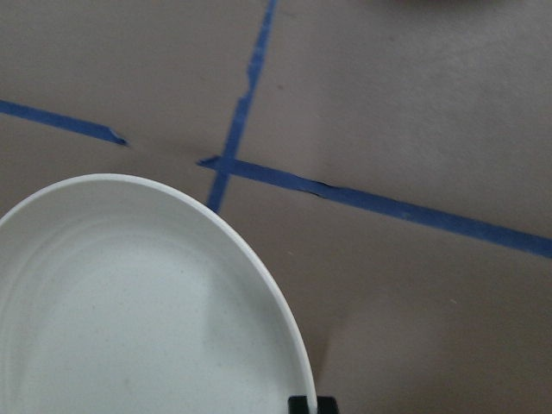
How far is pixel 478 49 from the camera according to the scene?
0.747 feet

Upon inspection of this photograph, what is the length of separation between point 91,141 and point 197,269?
0.140 metres

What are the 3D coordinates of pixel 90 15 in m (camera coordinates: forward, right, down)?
(0.291, -0.136, -0.139)

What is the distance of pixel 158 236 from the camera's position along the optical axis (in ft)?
0.659

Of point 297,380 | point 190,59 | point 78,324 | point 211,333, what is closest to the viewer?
point 297,380

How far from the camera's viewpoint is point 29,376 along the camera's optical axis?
0.220m

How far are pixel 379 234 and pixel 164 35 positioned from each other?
0.644 feet

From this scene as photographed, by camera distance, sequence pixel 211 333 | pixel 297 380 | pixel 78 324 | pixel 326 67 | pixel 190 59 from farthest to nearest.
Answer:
pixel 190 59 > pixel 326 67 > pixel 78 324 > pixel 211 333 > pixel 297 380

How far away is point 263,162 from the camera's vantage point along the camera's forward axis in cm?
24.6

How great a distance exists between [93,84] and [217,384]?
0.219 m

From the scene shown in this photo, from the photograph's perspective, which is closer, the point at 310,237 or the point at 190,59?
the point at 310,237

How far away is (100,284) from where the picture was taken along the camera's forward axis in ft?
0.698

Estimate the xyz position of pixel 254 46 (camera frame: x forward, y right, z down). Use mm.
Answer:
(259, -14, -104)

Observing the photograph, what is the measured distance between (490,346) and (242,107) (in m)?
0.196

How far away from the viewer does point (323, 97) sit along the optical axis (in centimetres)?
24.4

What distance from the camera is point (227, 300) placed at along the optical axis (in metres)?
0.192

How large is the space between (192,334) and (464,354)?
0.461 ft

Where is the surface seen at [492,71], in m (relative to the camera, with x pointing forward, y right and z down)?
(0.225, 0.122, -0.076)

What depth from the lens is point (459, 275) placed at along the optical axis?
0.214m

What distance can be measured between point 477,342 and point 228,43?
9.11 inches

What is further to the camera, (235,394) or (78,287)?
(78,287)

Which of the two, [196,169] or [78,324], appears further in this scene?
[196,169]

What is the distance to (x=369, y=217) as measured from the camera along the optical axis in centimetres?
22.8
